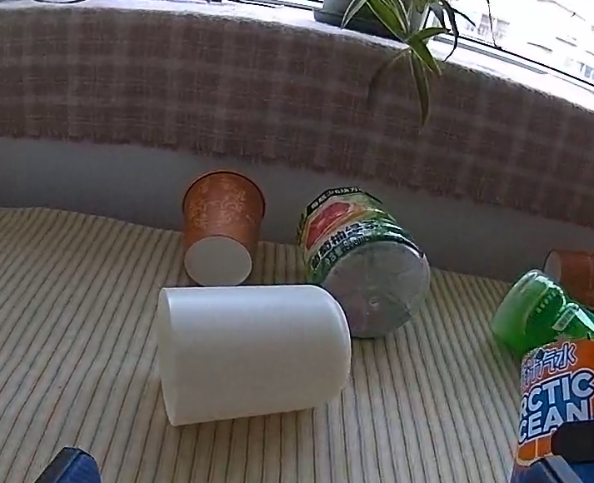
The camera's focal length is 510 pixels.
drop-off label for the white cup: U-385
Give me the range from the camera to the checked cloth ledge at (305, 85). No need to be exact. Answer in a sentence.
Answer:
Measured from the camera, the checked cloth ledge at (305, 85) is 45cm away.
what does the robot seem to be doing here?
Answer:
it seems to be getting ready to pick up or sort the cups and bottles lying on the striped cloth.
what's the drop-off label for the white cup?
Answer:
U-385
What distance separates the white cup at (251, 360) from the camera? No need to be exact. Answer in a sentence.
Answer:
The estimated depth of the white cup at (251, 360) from the camera is 24cm.
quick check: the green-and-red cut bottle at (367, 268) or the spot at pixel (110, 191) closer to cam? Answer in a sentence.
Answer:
Of the two, the green-and-red cut bottle at (367, 268) and the spot at pixel (110, 191), the one nearest the camera is the green-and-red cut bottle at (367, 268).
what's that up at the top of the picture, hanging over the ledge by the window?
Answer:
a potted plant with long green leaves
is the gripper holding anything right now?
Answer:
no, it looks empty
